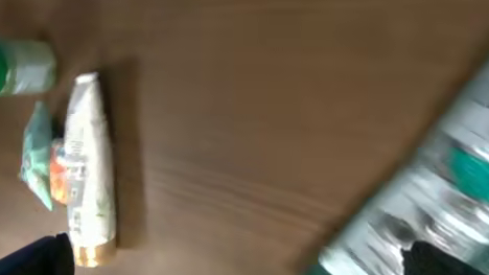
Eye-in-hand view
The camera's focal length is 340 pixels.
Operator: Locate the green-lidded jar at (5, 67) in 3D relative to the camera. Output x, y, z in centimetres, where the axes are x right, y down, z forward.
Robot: (-24.5, -7.2, 36.5)
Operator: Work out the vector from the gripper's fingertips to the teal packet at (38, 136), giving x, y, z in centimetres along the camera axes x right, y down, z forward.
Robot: (-23.1, -3.2, 30.9)
